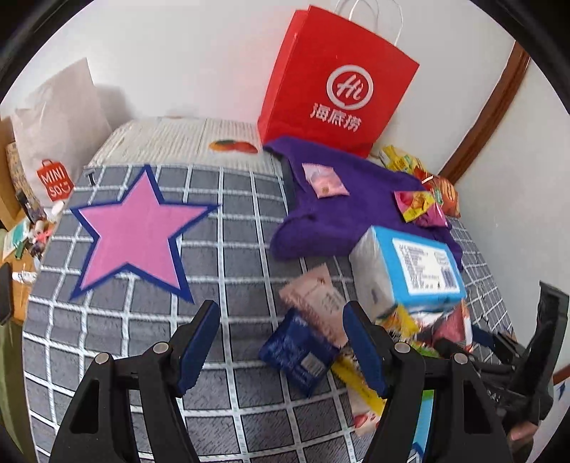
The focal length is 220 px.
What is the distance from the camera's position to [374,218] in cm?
31.6

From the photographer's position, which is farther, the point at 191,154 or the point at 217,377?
the point at 191,154

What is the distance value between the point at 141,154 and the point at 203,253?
0.679 feet

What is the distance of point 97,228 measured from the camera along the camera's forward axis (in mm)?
172

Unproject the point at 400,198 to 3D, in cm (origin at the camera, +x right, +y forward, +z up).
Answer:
(22.6, 36.4, 9.2)

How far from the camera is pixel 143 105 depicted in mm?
311

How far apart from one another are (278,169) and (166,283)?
0.234m

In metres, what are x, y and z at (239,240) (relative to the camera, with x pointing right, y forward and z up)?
(-0.043, 0.222, 0.008)

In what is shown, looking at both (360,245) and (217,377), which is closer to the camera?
(217,377)

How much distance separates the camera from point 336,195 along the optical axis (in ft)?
1.029

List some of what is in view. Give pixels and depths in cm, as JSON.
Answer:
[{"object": "dark blue packet", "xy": [298, 350], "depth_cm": 15.7}, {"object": "pink star", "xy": [137, 231], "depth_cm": 18.9}, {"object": "checked bedspread", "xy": [231, 221], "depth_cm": 23.3}, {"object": "blue tissue pack", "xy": [413, 270], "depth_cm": 19.2}]

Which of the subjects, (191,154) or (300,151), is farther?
(300,151)

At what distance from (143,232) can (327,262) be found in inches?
7.86

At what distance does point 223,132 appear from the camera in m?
0.357

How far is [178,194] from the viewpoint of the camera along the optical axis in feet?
0.761

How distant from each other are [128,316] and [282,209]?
0.680 feet

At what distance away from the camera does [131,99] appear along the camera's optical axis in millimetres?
290

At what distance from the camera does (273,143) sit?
310 mm
